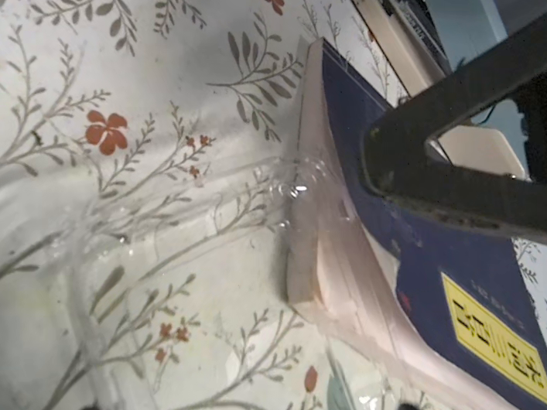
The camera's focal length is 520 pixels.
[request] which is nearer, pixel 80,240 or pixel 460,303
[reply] pixel 80,240
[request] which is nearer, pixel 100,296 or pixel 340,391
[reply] pixel 100,296
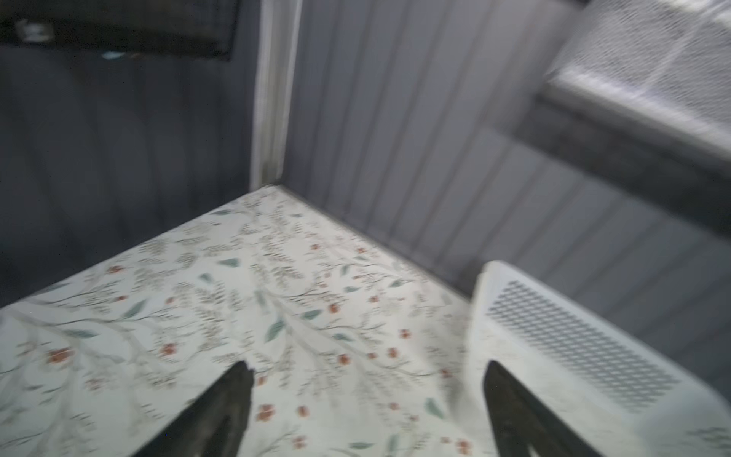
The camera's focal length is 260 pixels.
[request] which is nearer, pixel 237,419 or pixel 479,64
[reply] pixel 237,419
